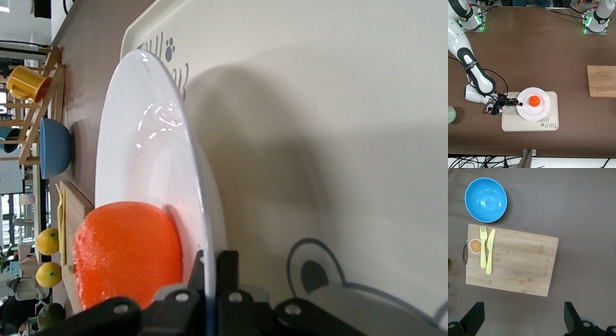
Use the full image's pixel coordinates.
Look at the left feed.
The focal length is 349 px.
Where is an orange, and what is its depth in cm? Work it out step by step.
Position in the image: (125, 253)
Endpoints: (73, 256), (182, 254)
Span in pixels = √((182 - 73)² + (256 - 254)²) = 109 px
Real span ≈ 6.7 cm
Depth = focal length · real span / span in pixels = 349 · 6.7 / 109 = 21.5 cm
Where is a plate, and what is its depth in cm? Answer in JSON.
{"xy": [146, 154], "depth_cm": 26.8}
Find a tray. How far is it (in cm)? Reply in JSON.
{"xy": [384, 108], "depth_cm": 12.1}
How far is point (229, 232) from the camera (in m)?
0.209
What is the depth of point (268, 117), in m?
0.177
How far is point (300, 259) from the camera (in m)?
0.158
